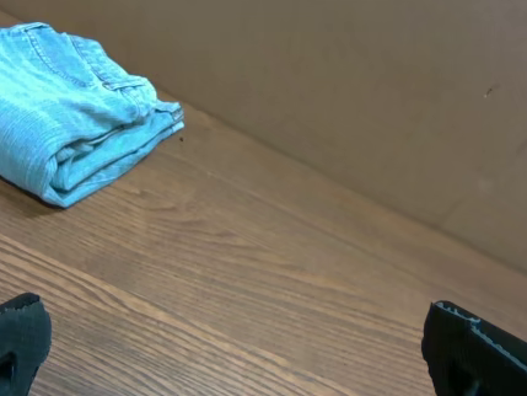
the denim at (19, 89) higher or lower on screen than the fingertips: higher
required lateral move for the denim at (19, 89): left
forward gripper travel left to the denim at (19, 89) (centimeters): 26
